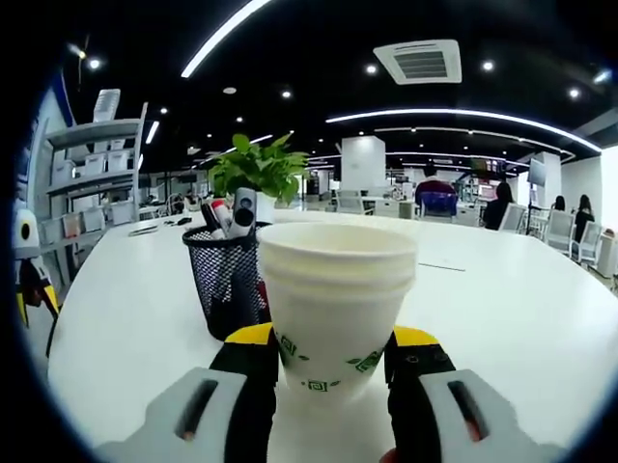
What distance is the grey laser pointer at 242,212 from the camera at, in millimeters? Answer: 137 millimeters
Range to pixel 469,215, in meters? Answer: 2.23 meters
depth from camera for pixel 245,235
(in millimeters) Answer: 142 millimeters
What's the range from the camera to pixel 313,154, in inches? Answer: 204 inches
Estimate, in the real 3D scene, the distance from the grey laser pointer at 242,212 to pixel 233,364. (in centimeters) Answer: 10 centimeters
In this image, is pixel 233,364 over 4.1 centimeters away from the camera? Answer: Yes
